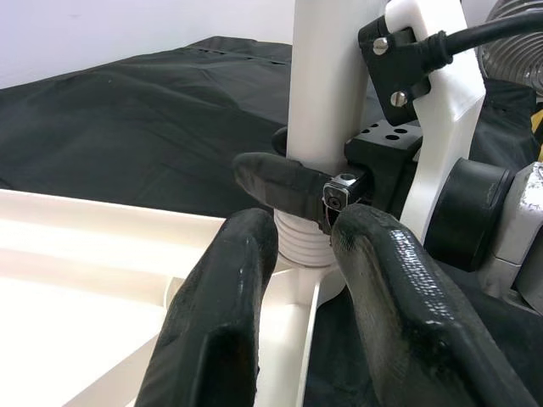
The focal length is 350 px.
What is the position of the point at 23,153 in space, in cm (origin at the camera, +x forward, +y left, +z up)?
(33.3, 24.8, 4.8)

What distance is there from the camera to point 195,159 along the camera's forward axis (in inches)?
12.72

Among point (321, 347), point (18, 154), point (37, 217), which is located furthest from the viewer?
point (18, 154)

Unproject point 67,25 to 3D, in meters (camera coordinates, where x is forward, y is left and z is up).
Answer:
(0.464, 0.285, 0.243)

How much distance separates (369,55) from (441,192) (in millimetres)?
59

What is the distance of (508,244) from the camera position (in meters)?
0.122

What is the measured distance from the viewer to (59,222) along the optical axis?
23.3cm

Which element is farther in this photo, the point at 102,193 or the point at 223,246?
the point at 102,193

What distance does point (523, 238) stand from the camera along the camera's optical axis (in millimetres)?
118

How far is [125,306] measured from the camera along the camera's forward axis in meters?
0.197

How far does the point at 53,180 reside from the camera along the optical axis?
0.971 feet

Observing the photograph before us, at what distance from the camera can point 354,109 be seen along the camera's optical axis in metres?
0.154

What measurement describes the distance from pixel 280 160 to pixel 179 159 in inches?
7.27

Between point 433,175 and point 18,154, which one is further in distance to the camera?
point 18,154

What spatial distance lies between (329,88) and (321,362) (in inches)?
5.07

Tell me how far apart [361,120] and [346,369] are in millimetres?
120

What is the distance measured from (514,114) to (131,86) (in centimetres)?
50.2

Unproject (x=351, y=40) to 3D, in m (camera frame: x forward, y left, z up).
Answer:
(0.136, -0.030, 0.065)

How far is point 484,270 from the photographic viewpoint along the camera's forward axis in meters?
0.133

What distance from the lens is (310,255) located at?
0.602 ft

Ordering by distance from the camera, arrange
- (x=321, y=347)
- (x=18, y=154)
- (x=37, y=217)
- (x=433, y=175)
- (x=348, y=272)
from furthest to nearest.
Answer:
1. (x=18, y=154)
2. (x=37, y=217)
3. (x=321, y=347)
4. (x=433, y=175)
5. (x=348, y=272)

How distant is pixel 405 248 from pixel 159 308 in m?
0.165
